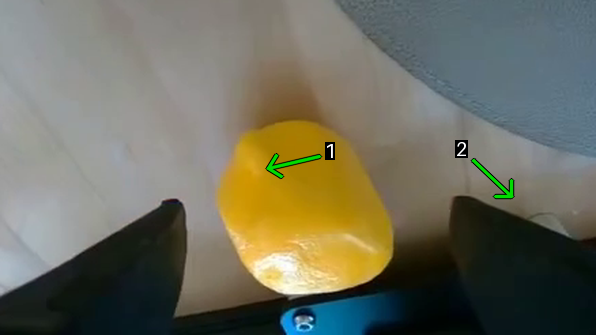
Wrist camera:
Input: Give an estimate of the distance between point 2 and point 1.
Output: 0.103 m.
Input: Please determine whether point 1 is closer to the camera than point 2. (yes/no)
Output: Yes.
